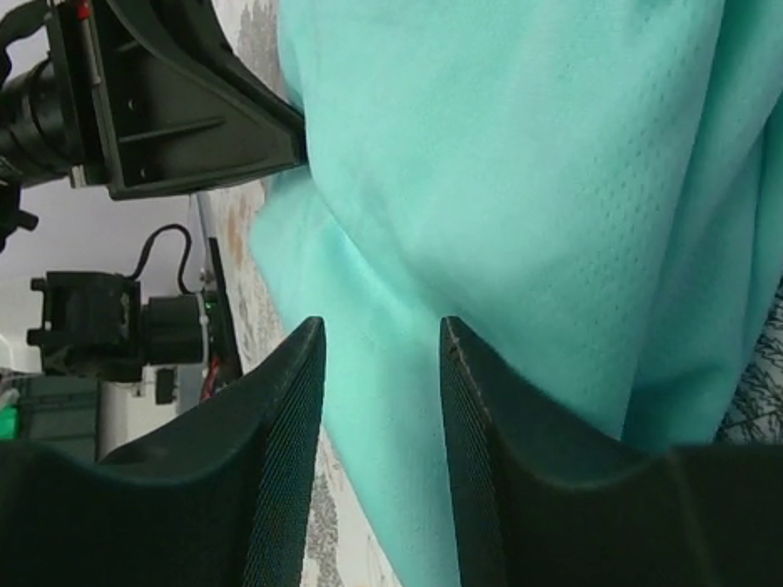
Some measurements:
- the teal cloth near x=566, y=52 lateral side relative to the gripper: right
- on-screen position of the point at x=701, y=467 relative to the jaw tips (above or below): below
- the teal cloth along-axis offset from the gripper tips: 0.9 centimeters
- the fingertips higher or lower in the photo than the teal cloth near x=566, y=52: lower
